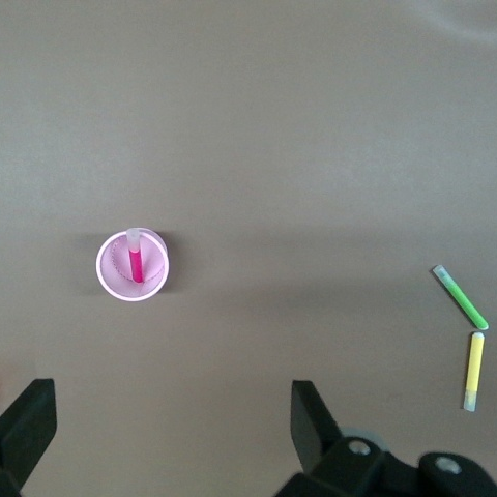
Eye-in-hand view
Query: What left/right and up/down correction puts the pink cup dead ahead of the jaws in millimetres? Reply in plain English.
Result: 110 mm to the left and 7 mm up should do it.
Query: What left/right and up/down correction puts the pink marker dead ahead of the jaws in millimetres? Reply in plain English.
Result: 70 mm to the left and 57 mm up should do it.
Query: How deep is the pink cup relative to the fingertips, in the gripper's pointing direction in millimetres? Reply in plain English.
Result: 407 mm along the approach axis.
